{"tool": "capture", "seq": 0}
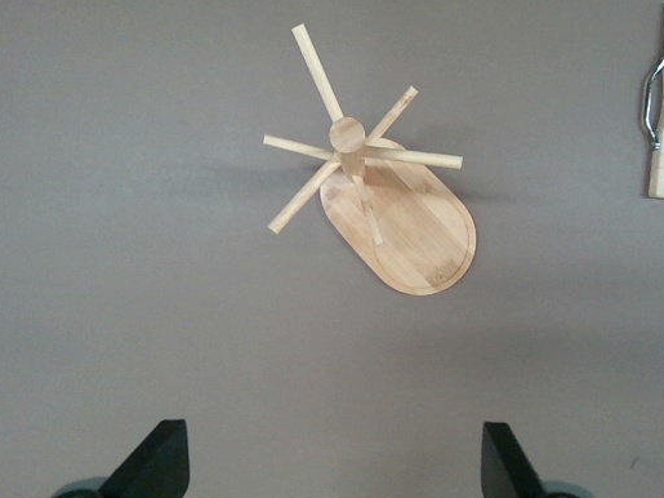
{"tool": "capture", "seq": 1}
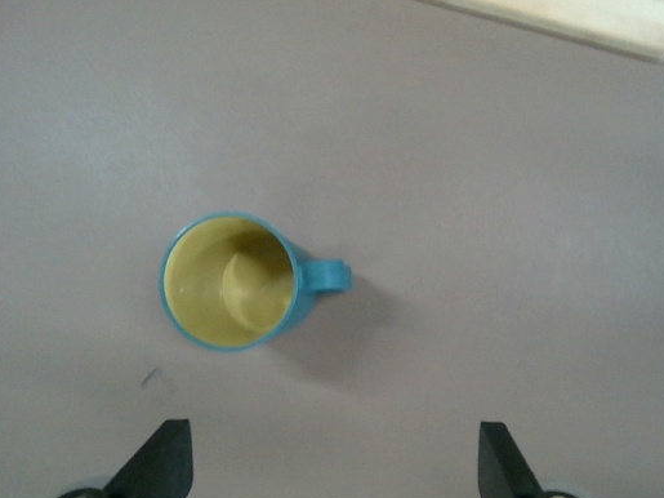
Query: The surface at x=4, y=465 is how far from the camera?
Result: Approx. 0.404 metres.
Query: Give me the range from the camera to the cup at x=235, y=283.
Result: Approx. 0.392 metres.
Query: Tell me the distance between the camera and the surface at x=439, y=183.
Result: Approx. 0.382 metres.
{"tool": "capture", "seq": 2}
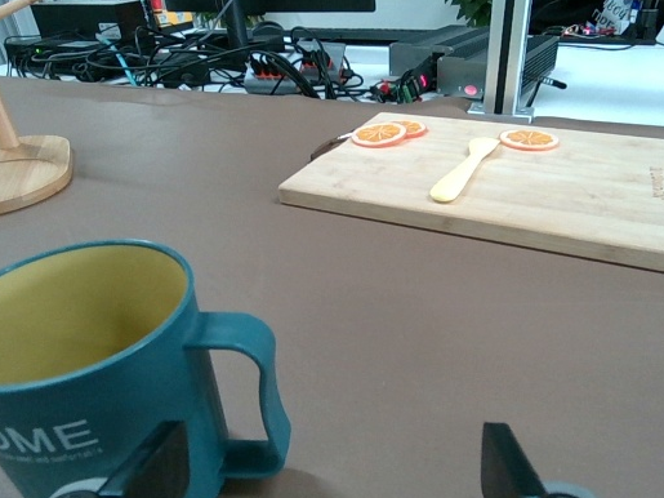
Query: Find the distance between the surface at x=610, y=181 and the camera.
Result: Approx. 0.413 metres.
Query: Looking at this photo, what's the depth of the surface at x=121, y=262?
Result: Approx. 0.211 metres.
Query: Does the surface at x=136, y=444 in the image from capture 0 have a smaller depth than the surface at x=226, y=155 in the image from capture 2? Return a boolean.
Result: False
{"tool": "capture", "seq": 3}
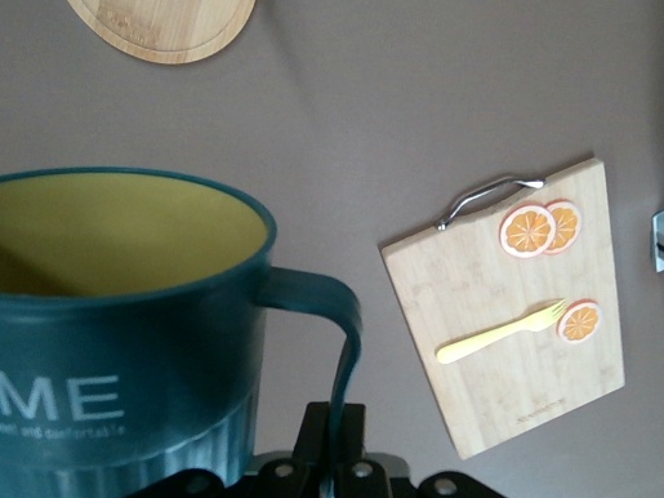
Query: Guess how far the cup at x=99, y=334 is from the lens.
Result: Approx. 0.093 metres.
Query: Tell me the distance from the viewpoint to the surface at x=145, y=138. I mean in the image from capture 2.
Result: Approx. 0.637 metres.
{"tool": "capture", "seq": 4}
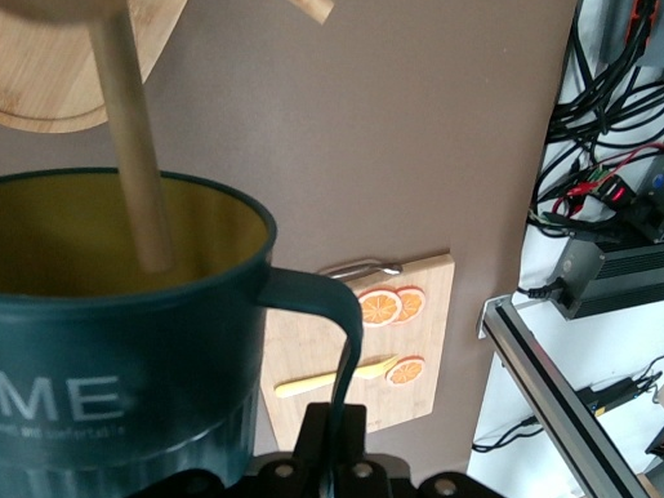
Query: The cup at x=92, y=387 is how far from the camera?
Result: Approx. 0.098 metres.
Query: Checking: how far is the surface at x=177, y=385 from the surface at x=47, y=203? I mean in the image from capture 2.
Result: Approx. 0.394 metres.
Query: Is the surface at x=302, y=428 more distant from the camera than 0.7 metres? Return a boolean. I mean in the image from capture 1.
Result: False
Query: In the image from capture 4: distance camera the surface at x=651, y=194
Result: Approx. 0.572 metres.
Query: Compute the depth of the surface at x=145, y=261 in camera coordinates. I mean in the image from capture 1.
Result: Approx. 0.407 metres.
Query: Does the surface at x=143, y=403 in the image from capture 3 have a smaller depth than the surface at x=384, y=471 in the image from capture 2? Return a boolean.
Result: True
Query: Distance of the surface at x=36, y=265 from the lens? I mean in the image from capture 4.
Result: Approx. 0.150 metres.
